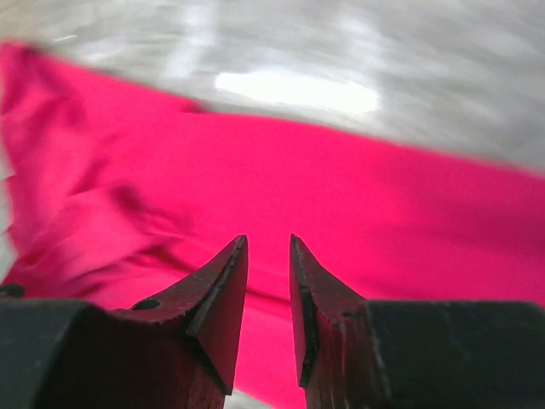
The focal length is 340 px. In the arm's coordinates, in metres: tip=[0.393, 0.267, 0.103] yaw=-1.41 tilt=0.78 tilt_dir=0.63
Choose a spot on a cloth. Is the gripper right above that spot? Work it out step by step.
Cloth: pixel (133, 183)
Spot straight below the gripper: (323, 207)
Error right in the picture: about -0.162 m
Error up in the picture: about 0.009 m
Picture right, in the arm's axes = (cos(yaw), sin(yaw)) = (cos(-1.41), sin(-1.41)) = (0.160, -0.987)
Picture up, in the arm's axes = (-sin(yaw), cos(yaw)) = (0.987, 0.160)
Move = error right * picture right + error up * picture up = -0.162 * (0.160, -0.987) + 0.009 * (0.987, 0.160) = (-0.017, 0.161) m
New position = tip + move = (0.393, 0.267) + (-0.017, 0.161) = (0.376, 0.428) m
Distance to move = sqrt((-0.017)^2 + 0.161^2) = 0.162 m
Lined up (within 0.02 m)? 0.162 >= 0.02, so no
